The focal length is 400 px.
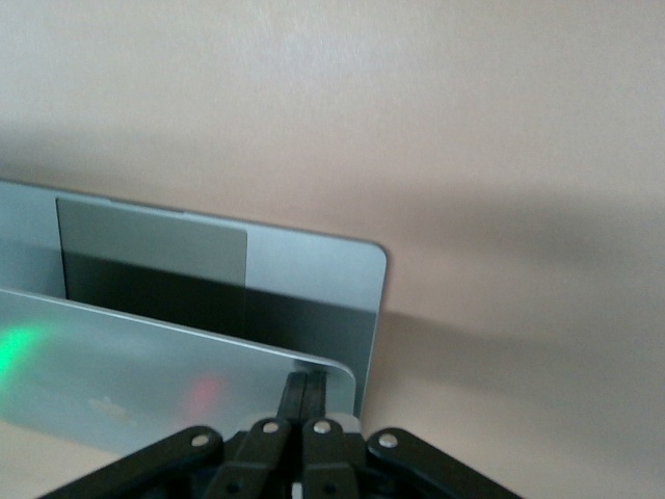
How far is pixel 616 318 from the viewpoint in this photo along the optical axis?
0.220 metres

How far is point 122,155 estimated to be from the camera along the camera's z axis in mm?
251

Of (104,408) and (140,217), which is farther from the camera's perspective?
(140,217)

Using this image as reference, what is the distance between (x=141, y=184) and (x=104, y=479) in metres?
0.199

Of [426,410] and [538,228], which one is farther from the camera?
[426,410]

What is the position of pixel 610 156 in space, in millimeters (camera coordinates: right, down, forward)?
(137, -47, 198)

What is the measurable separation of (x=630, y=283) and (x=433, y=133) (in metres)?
0.132

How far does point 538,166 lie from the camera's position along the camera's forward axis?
0.206 metres

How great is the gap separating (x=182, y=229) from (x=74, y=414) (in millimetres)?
119

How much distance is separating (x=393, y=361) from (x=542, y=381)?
0.293 feet

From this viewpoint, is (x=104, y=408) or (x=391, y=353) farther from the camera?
(x=391, y=353)

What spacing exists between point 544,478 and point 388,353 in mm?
131

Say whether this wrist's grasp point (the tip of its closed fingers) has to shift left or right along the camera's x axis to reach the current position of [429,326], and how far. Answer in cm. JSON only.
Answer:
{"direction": "right", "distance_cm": 6.8}

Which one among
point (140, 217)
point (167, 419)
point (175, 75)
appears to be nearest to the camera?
point (167, 419)

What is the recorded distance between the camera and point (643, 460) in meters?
0.241

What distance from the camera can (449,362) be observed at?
0.247 metres

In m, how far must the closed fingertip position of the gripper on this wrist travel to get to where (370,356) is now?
0.091

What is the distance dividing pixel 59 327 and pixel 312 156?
0.505ft

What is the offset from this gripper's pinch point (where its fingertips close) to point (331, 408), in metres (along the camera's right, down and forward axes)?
(0.009, 0.008, 0.010)

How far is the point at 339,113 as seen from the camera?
0.218 metres

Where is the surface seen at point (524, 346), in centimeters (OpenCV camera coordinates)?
(11.1, 5.6, 23.5)

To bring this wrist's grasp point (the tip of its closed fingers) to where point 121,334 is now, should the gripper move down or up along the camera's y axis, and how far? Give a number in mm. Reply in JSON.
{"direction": "up", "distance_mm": 22}

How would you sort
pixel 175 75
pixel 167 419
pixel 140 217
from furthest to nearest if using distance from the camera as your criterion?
pixel 140 217 → pixel 175 75 → pixel 167 419

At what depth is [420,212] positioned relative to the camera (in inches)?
8.84

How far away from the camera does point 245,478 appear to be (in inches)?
3.46

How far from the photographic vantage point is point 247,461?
3.83 inches

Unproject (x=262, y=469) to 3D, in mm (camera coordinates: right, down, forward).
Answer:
(-17, 50, 92)
